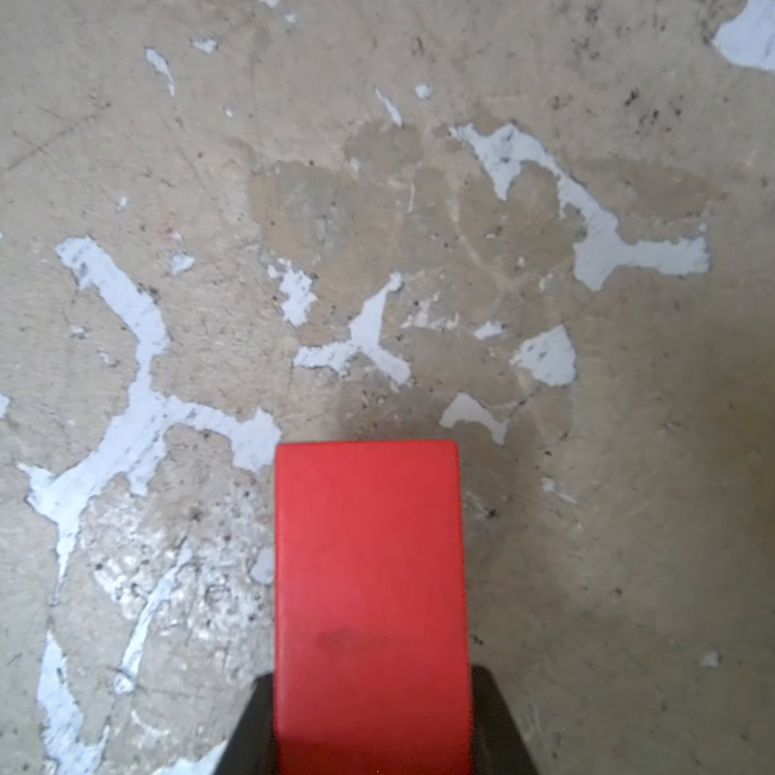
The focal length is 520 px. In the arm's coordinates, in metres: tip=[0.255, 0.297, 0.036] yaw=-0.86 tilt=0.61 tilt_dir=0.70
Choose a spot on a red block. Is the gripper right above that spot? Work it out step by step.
Red block: pixel (367, 550)
Where the gripper would land: (354, 707)
Error right in the picture ≈ 0.002 m
Error up in the picture ≈ 0.029 m
Picture right, in the arm's axes = (cos(yaw), sin(yaw)) = (cos(-0.86), sin(-0.86)) = (0.652, -0.758)
Picture up, in the arm's axes = (-sin(yaw), cos(yaw)) = (0.758, 0.652)
Move = error right × picture right + error up × picture up = 0.002 × (0.652, -0.758) + 0.029 × (0.758, 0.652) = (0.023, 0.017) m
Target = tip + move = (0.255, 0.297) + (0.023, 0.017) = (0.278, 0.314) m
Length of the move = √(0.023² + 0.017²) = 0.029 m
Lined up (within 0.02 m)? 0.029 ≥ 0.02, so no
